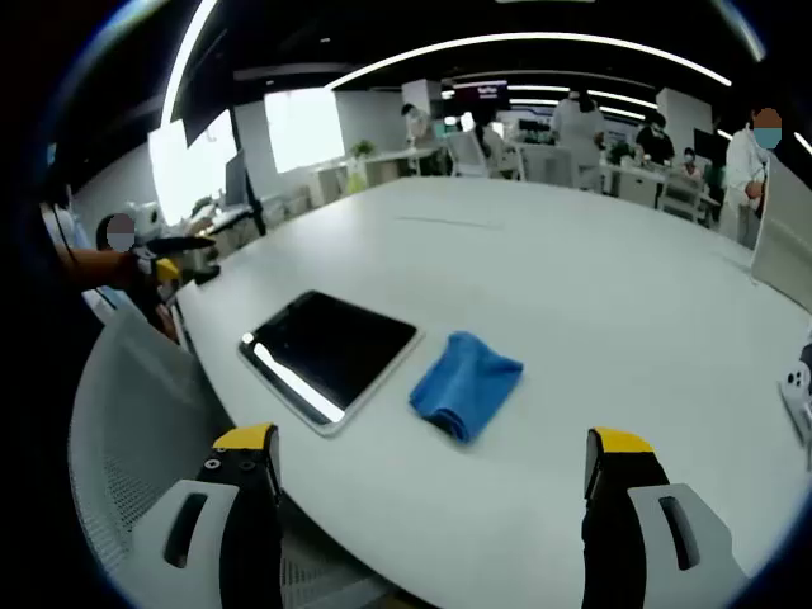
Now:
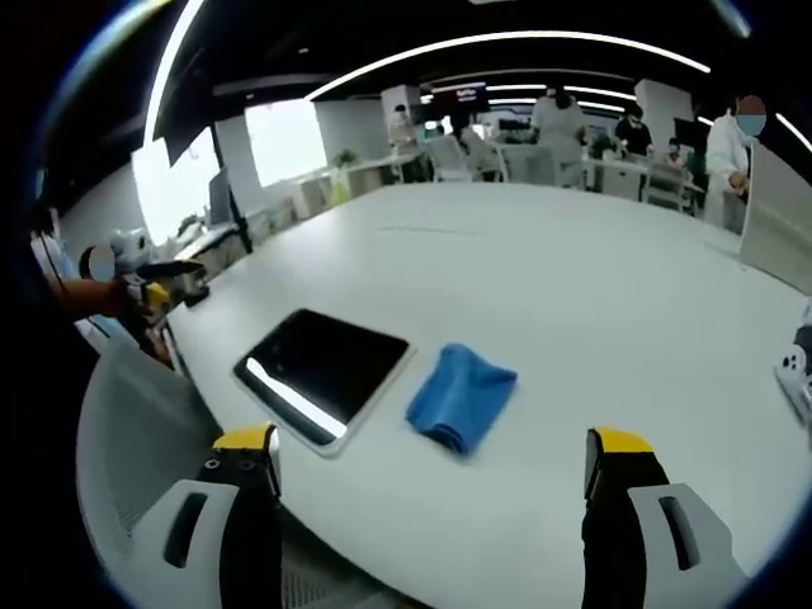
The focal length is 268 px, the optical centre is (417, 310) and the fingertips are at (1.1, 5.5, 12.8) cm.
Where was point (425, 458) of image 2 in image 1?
[426, 445]
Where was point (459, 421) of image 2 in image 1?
[463, 407]
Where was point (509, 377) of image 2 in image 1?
[515, 368]
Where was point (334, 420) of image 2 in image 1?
[336, 401]
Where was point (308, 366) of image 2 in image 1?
[314, 346]
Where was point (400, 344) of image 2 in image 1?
[408, 329]
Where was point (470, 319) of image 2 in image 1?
[479, 309]
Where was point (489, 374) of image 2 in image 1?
[495, 364]
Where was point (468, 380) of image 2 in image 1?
[475, 368]
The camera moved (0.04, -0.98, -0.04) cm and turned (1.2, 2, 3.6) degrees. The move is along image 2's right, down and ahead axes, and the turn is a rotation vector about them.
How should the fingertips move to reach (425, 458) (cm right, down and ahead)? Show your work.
Match in image 1: (426, 445)
Lens distortion: too large to triangulate
Estimated depth ≈ 19.9 cm
Right of the camera ≈ 0.6 cm
Down from the camera ≈ 12.3 cm
From the fingertips = (right, down, depth) - fingertips = (0.6, 12.3, 19.9) - (1.1, 5.5, 12.8) = (-0.5, 6.8, 7.1) cm
Between the fingers? no
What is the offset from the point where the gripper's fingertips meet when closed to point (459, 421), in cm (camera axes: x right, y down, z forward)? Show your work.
Match in image 1: (463, 407)
Lens distortion: too large to triangulate
Estimated depth ≈ 19.7 cm
Right of the camera ≈ 3.3 cm
Down from the camera ≈ 8.8 cm
From the fingertips = (right, down, depth) - fingertips = (3.3, 8.8, 19.7) - (1.1, 5.5, 12.8) = (2.2, 3.3, 6.9) cm
Between the fingers? no
